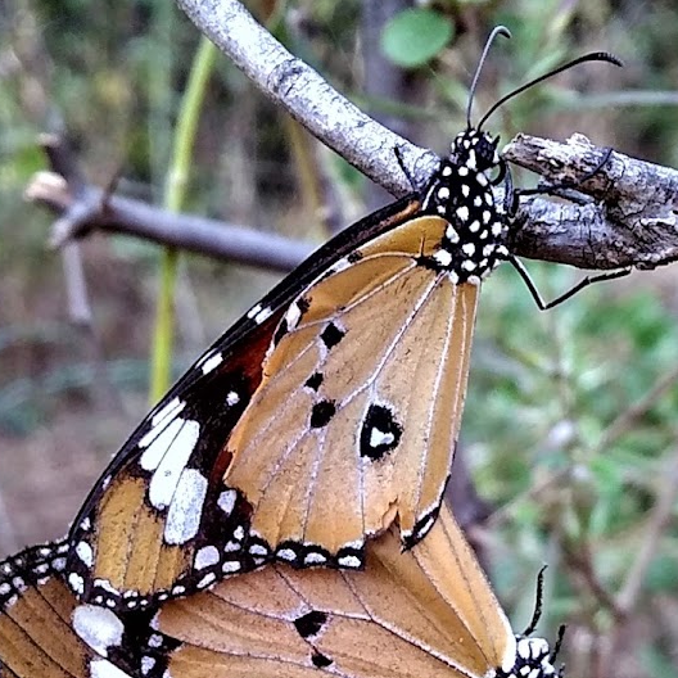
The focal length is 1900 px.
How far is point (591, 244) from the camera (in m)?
0.107
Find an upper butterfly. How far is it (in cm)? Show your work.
Position in the image: (312, 405)
Opposite edges: (118, 602), (608, 58)
Apparent size = sqrt((608 - 118)^2 + (602 - 58)^2) = 732 px
True size: about 5.1 cm
Depth = focal length * true size / apparent size = 1900 * 5.1 / 732 = 13.2 cm
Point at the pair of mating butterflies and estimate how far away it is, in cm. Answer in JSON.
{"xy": [295, 528], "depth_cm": 13.7}
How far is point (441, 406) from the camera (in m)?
0.130
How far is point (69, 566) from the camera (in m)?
0.147
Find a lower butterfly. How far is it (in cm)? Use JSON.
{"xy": [274, 663], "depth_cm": 14.8}
